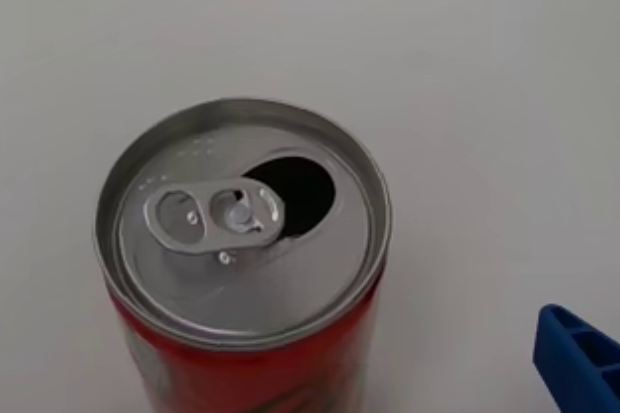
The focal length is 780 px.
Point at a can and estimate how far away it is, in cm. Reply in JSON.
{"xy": [247, 278], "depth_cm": 12.8}
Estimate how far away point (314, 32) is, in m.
0.319
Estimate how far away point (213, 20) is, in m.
0.326
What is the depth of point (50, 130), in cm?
29.0
